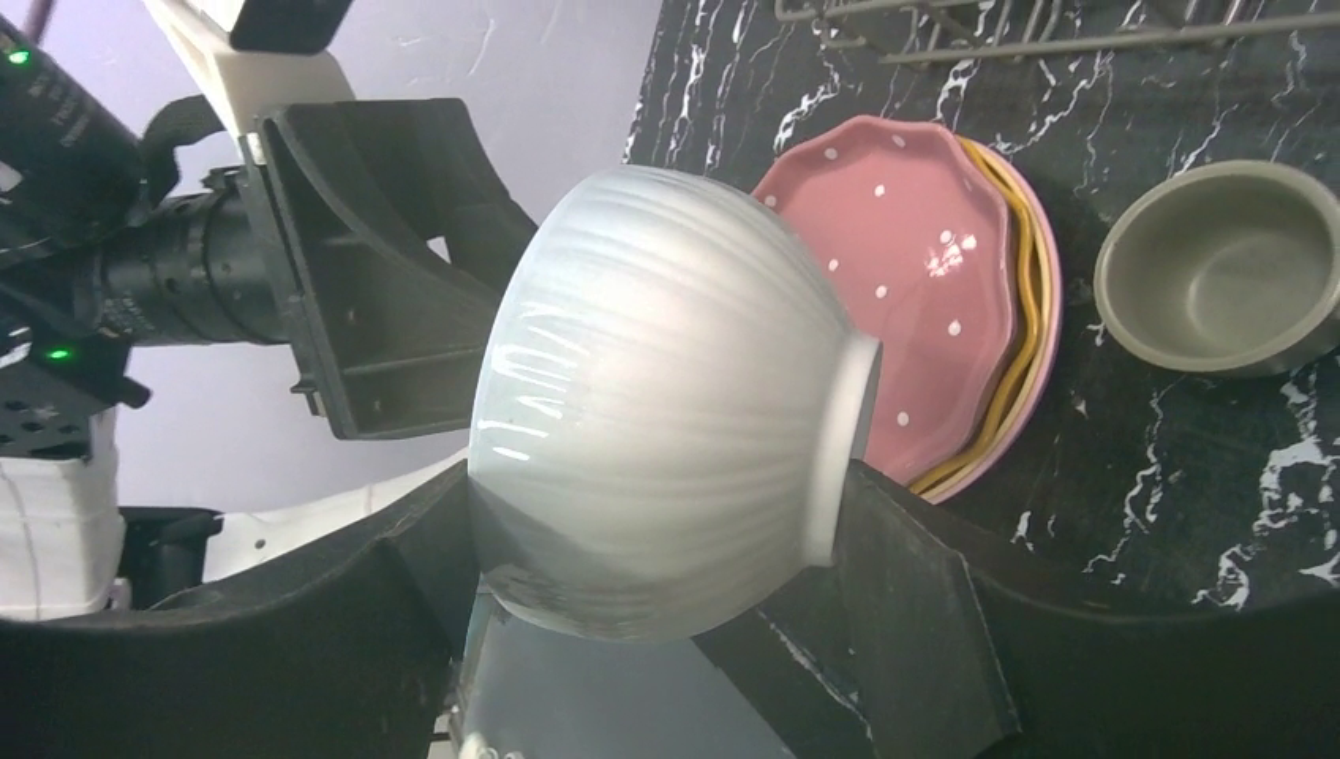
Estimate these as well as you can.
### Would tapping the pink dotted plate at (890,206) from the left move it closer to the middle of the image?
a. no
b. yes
a.

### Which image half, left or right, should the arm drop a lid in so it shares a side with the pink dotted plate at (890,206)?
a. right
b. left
a.

